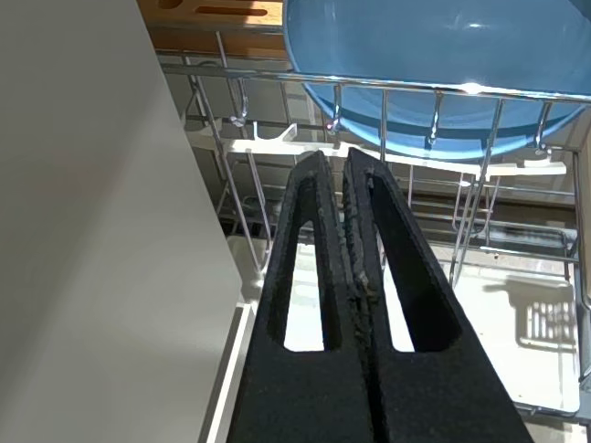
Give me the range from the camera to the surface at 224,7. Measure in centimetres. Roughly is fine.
44 cm
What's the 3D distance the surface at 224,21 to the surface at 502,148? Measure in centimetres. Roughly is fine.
22 cm
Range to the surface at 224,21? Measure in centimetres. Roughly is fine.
43 cm
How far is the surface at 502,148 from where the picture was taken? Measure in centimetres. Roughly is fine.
39 cm
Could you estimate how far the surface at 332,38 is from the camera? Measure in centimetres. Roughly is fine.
39 cm
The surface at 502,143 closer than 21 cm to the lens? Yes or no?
No
